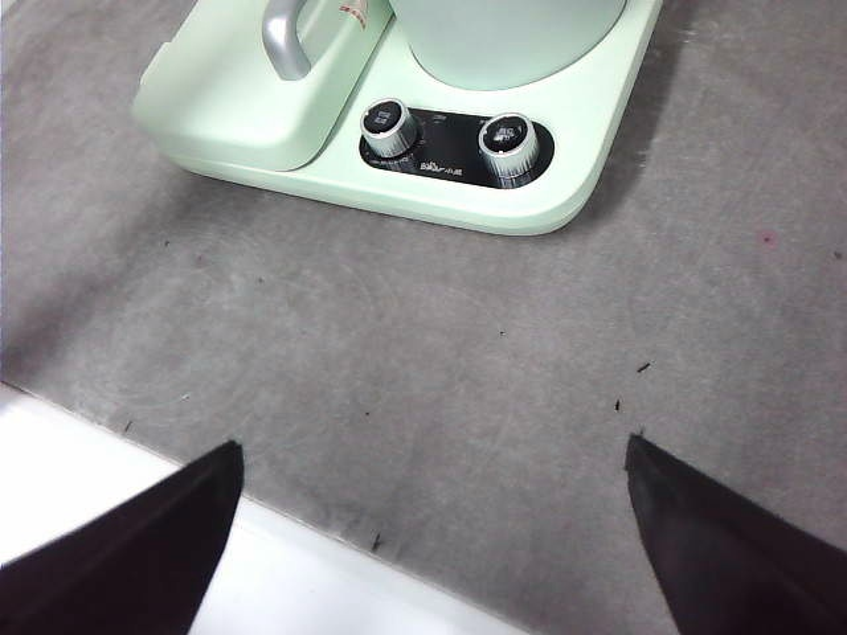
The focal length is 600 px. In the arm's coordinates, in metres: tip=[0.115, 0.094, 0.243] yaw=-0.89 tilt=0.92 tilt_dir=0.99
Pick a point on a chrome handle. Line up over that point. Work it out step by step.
Chrome handle: at (286, 53)
Where the gripper would land: (593, 566)
Error right in the image: about -0.142 m
Error up in the image: about 0.298 m
Image right, in the arm's axes = (cos(yaw), sin(yaw)) = (cos(-0.89), sin(-0.89)) = (0.629, -0.777)
Image up, in the arm's axes = (-sin(yaw), cos(yaw)) = (0.777, 0.629)
Move = error right * image right + error up * image up = -0.142 * (0.629, -0.777) + 0.298 * (0.777, 0.629) = (0.142, 0.298) m
New position = tip + move = (0.115, 0.094) + (0.142, 0.298) = (0.257, 0.392) m
Length of the move = sqrt(0.142^2 + 0.298^2) = 0.330 m
Lined up before the move (within 0.02 m)? 0.330 >= 0.02, so no
